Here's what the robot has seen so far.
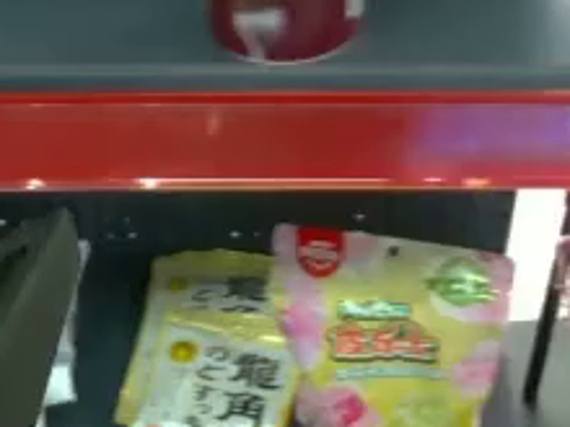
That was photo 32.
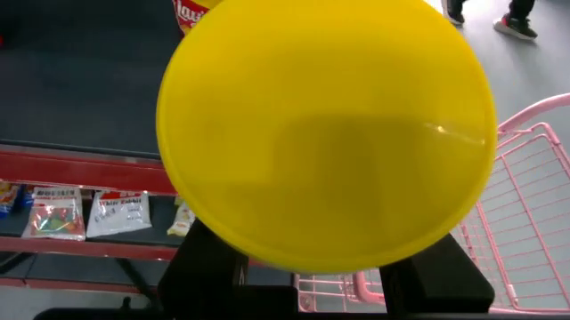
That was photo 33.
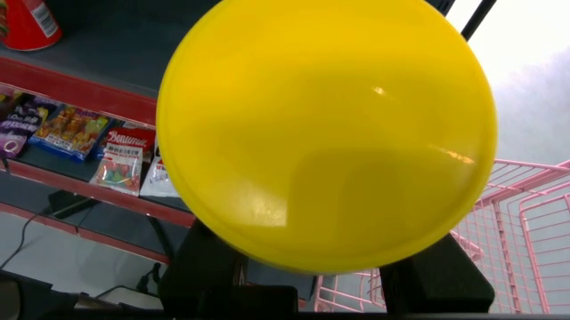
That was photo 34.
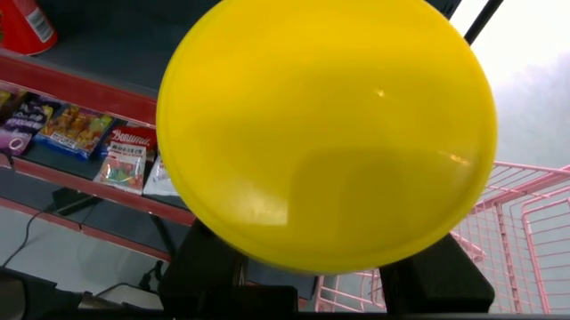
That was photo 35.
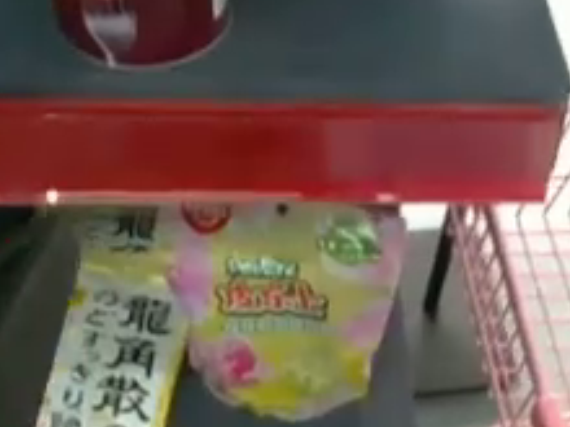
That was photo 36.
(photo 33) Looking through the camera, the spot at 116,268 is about 39.8 inches away.
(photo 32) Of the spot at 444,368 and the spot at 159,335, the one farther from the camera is the spot at 159,335.
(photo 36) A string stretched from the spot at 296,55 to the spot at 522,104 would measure 3.4 inches.
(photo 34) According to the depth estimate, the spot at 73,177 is 29.2 inches from the camera.
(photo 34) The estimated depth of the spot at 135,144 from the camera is 29.4 inches.
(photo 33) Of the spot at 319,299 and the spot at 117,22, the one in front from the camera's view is the spot at 117,22.
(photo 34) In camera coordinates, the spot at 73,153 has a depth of 29.3 inches.
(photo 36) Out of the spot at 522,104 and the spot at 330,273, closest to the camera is the spot at 522,104.
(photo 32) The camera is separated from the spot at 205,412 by 27.2 inches.
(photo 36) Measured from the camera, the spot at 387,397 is 27.1 inches away.
